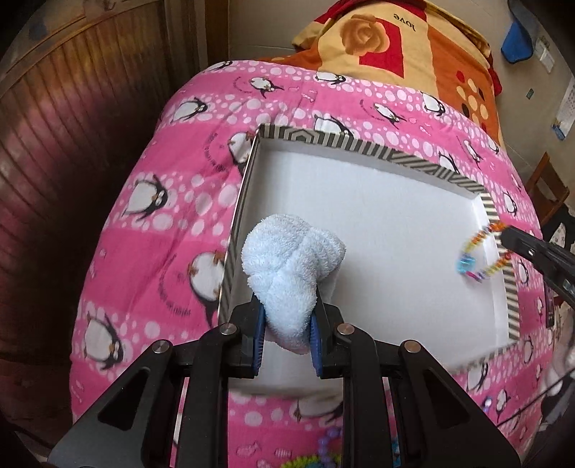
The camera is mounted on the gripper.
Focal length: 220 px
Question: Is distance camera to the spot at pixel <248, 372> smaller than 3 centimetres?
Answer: no

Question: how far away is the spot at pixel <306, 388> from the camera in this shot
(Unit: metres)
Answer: 0.136 metres

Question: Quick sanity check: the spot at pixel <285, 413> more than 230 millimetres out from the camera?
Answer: no

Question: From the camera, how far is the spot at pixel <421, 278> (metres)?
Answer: 0.184 metres

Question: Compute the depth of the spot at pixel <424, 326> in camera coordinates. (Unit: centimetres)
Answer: 16.4 centimetres

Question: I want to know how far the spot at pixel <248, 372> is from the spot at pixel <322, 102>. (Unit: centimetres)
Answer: 31.6 centimetres

